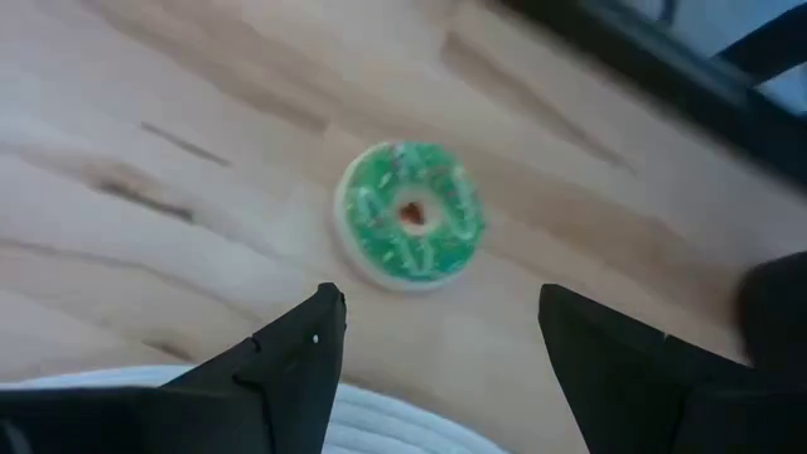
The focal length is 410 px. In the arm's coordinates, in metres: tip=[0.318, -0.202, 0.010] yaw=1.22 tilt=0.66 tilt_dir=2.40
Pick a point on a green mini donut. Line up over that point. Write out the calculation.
Green mini donut: pixel (410, 216)
Spot straight below the gripper: (409, 307)
Error right in the picture ≈ -0.005 m
Error up in the picture ≈ 0.027 m
Picture right, in the arm's axes = (cos(yaw), sin(yaw)) = (cos(1.22), sin(1.22)) = (0.344, 0.939)
Picture up, in the arm's axes = (-sin(yaw), cos(yaw)) = (-0.939, 0.344)
Move = error right * picture right + error up * picture up = -0.005 * (0.344, 0.939) + 0.027 * (-0.939, 0.344) = (-0.027, 0.005) m
Target = tip + move = (0.318, -0.202) + (-0.027, 0.005) = (0.291, -0.197) m
Length of the move = sqrt((-0.027)^2 + 0.005^2) = 0.027 m
Lined up to begin with (within 0.02 m)? 0.027 >= 0.02, so no
